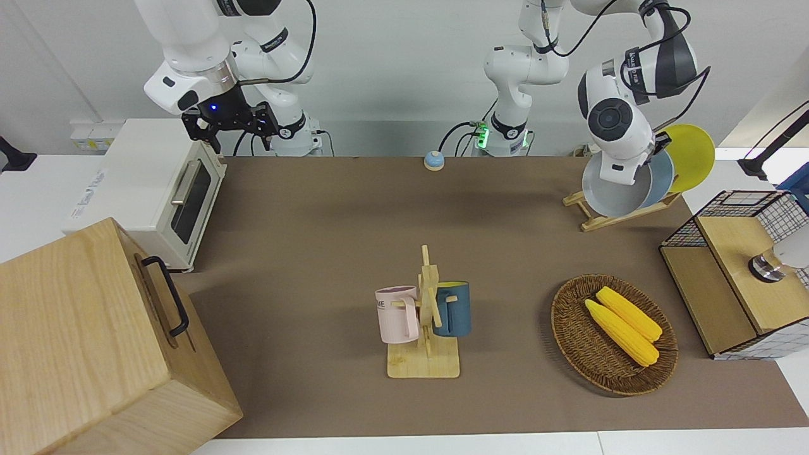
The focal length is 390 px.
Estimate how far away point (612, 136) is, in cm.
66.9
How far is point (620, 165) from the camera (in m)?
0.78
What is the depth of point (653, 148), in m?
0.80
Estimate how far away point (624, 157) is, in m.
0.75
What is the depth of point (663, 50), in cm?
64.4
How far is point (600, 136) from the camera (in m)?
0.68
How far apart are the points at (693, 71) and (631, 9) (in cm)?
18.9
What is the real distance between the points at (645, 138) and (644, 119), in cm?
5.6
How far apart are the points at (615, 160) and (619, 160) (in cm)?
0.6
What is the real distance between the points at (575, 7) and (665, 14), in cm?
18.7
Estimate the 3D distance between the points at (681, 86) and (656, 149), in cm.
24.4
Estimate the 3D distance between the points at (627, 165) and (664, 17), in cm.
26.2
